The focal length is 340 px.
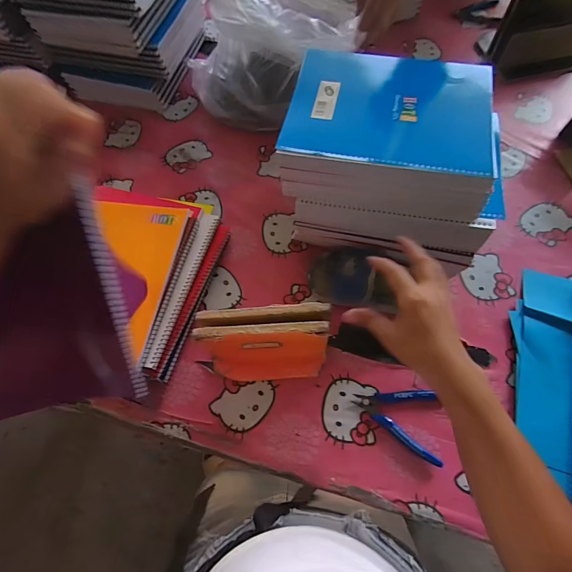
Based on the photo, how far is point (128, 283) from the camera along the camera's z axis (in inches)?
18.65

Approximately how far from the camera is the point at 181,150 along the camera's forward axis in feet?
2.152

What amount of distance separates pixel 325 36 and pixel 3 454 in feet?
4.467

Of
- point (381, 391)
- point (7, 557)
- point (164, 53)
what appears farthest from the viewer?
point (7, 557)

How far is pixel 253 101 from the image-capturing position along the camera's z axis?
0.620 metres

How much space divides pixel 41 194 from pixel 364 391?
1.333ft

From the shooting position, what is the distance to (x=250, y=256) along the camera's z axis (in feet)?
1.807

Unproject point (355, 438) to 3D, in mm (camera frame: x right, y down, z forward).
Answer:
(89, 196, 432)

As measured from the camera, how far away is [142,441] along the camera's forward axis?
1.225 metres

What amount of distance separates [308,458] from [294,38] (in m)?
0.623

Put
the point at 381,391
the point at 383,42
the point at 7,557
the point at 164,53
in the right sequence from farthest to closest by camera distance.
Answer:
the point at 7,557
the point at 383,42
the point at 164,53
the point at 381,391

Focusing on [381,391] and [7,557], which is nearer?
[381,391]

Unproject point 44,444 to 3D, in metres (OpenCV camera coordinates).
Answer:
(-0.786, 0.515, 1.097)

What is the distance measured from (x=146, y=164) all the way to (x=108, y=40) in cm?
21.0

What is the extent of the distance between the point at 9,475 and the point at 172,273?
104.4 centimetres

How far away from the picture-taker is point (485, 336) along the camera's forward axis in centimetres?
47.8

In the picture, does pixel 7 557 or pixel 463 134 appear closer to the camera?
pixel 463 134

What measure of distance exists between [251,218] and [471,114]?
0.347m

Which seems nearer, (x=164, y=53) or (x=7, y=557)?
(x=164, y=53)

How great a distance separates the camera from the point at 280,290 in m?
0.523

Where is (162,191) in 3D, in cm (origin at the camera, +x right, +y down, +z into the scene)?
(-22.3, -17.1, 61.3)

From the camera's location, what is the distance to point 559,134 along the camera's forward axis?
62.7 cm

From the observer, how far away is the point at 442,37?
762mm
